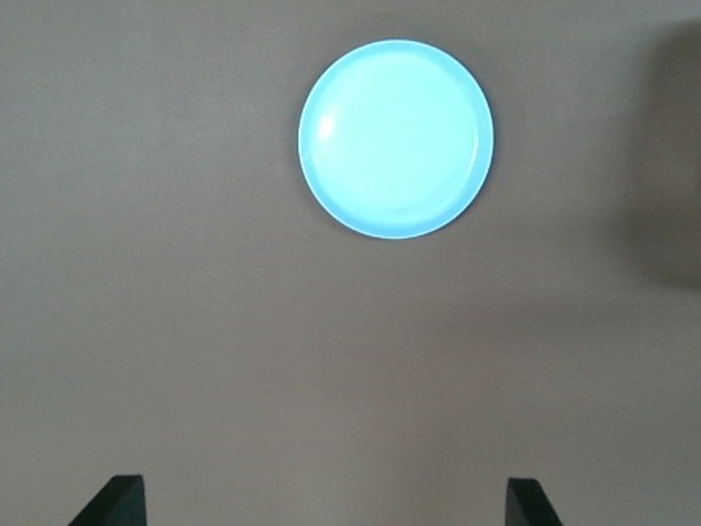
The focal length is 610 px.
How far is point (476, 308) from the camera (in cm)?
63.2
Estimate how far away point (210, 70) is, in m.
0.595
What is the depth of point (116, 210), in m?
0.627
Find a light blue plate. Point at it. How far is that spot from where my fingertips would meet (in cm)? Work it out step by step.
Where the fingertips would meet: at (325, 513), depth: about 16.4 cm
Light blue plate: at (395, 128), depth: about 59.2 cm
Ahead = object depth - fingertip depth = 59.2 - 16.4 = 42.8 cm
Right of the fingertips: about 4.1 cm
Down from the fingertips: about -21.0 cm
Straight-line distance = sqrt(ahead^2 + right^2 + down^2) = sqrt(42.8^2 + 4.1^2 + (-21.0)^2) = 47.9 cm
